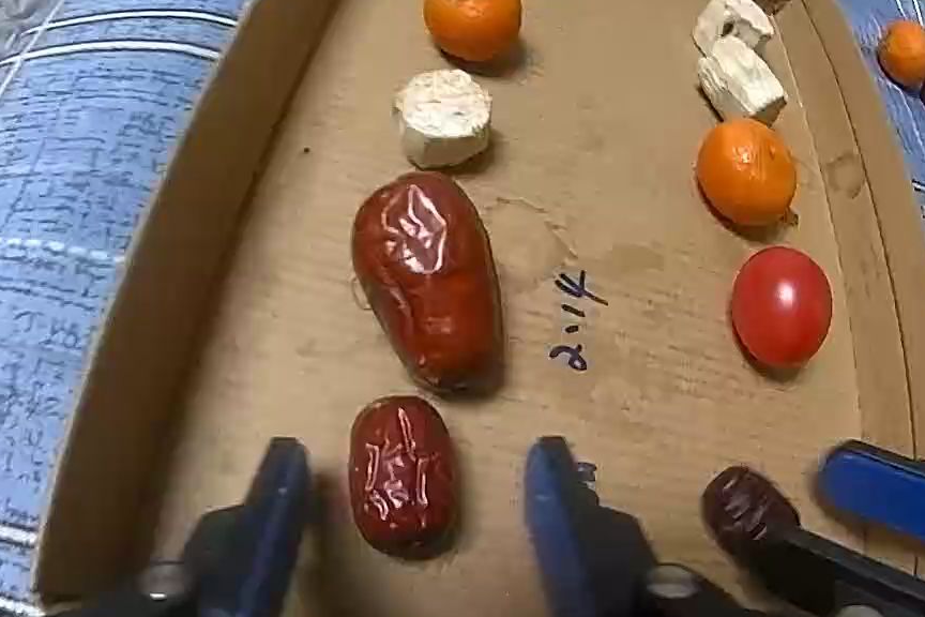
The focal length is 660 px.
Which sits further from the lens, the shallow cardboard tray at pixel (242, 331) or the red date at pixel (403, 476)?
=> the shallow cardboard tray
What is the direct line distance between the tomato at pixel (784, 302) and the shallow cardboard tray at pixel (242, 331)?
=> 5 inches
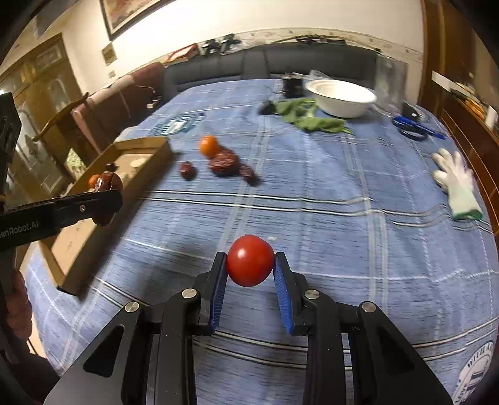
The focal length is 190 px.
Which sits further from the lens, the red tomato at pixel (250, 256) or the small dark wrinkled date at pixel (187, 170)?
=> the small dark wrinkled date
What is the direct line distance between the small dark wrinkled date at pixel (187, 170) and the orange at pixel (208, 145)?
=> 2 inches
